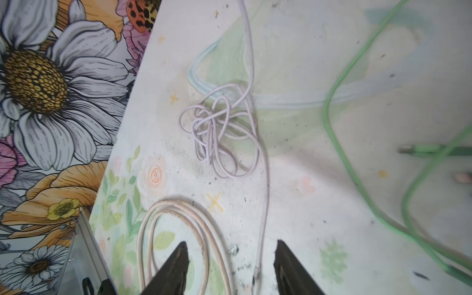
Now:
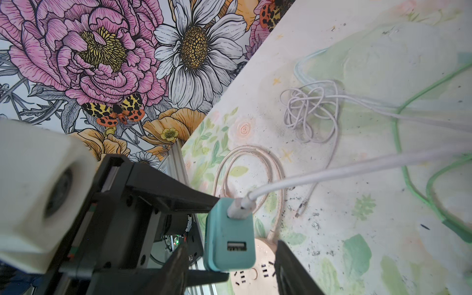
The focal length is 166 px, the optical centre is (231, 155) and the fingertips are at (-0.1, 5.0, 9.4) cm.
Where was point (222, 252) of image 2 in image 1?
out of view
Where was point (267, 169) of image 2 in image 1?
[196, 231]
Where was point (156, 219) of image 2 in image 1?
out of view
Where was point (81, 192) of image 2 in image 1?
out of view
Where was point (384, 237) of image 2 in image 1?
out of view
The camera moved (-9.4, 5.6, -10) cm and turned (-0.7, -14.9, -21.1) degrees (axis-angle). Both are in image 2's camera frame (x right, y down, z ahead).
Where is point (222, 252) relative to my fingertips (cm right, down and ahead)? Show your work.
Match in image 1: out of view, so can't triangulate
Depth by eye ≈ 9.8 cm
Right of the camera ≈ -0.5 cm
Down from the camera ≈ 5.3 cm
From the fingertips = (right, down, depth) − fingertips = (-0.5, 5.3, 9.8) − (-0.1, 5.0, 9.4) = (-0.4, 0.3, 0.4) cm
Would closing now pinch that exact spot? yes
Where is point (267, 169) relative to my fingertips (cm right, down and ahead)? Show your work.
Match in image 1: (196, 231)
Lens distortion: small
With the camera's turn undone = (196, 231) rotated by (0.7, 14.9, 21.1) degrees = (215, 216)
Shift in x = 215 − 267 = -52 px
Pixels from centre = 215 − 231 = -16 px
Depth = (focal length × move right − pixels from centre × move ahead) ÷ shift = (166 × (-9.4) − (-16) × (-10)) ÷ (-52) = (-1560.4 − 160) ÷ (-52) = -1720.4 ÷ (-52) = 33.1 cm
Right of the camera ≈ 7.3 cm
Down from the camera ≈ 2.5 cm
From the fingertips = (right, down, depth) − fingertips = (7.3, 2.5, 33.1) − (-0.1, 5.0, 9.4) = (7.4, -2.5, 23.7) cm
Would closing now pinch that exact spot? no
